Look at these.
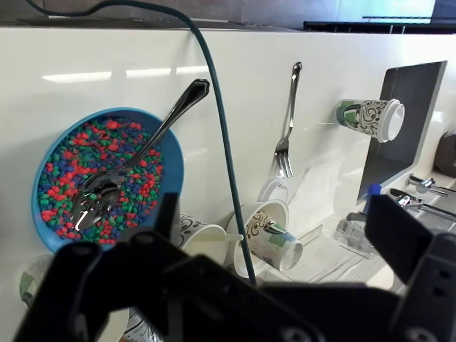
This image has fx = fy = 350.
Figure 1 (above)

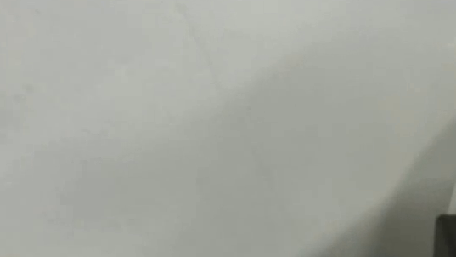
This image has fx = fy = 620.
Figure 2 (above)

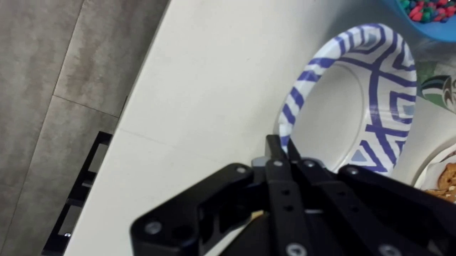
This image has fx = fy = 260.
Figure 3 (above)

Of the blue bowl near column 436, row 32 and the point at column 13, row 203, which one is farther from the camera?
point at column 13, row 203

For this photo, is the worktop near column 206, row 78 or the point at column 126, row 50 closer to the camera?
worktop near column 206, row 78

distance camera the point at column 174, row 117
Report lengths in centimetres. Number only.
24.5

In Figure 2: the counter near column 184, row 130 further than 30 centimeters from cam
no

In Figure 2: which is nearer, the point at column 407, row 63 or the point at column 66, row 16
point at column 66, row 16

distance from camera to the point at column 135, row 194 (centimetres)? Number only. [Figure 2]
16.5

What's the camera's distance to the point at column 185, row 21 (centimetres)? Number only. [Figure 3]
21.4

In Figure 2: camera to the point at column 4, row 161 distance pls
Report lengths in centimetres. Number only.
15.0

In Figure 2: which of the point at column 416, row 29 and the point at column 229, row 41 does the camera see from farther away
point at column 416, row 29

